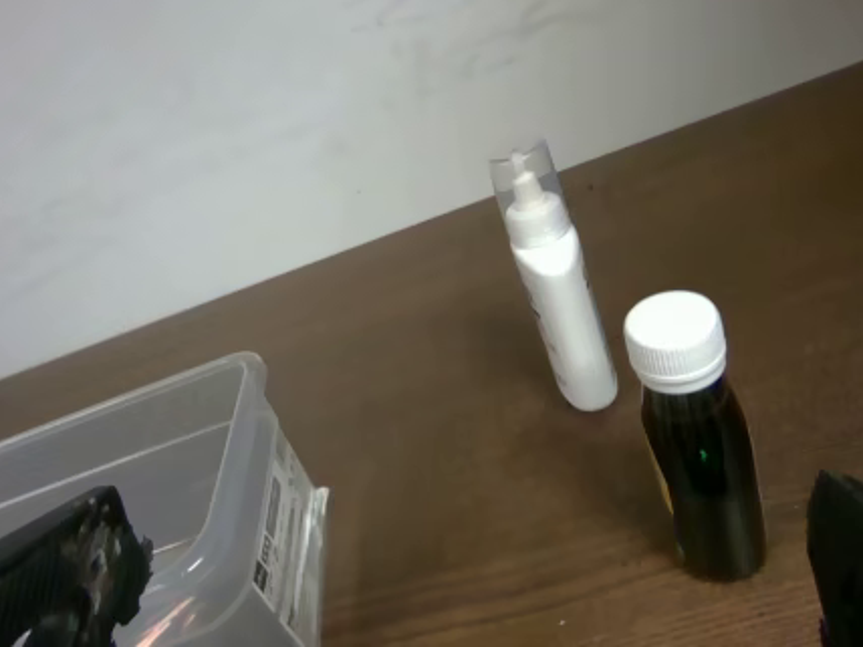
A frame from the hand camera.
How far left or right of the fingertips is the bottle @ (692,414)? Roughly is fine. Answer: right by 0.08 meters
Find the depth of the bottle @ (692,414). Roughly is fine. Answer: 0.20 meters
